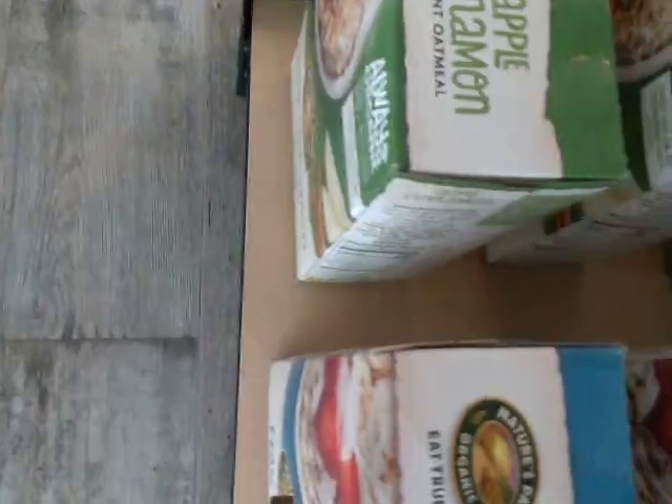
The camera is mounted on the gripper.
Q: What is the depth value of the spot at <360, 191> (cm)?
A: 18.7 cm
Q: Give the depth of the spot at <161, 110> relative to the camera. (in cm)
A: 43.6 cm
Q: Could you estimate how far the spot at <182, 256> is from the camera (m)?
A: 0.420 m
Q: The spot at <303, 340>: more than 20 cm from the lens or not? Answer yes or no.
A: yes
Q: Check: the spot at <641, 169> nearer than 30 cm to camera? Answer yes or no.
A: yes
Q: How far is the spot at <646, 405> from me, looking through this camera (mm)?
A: 221 mm
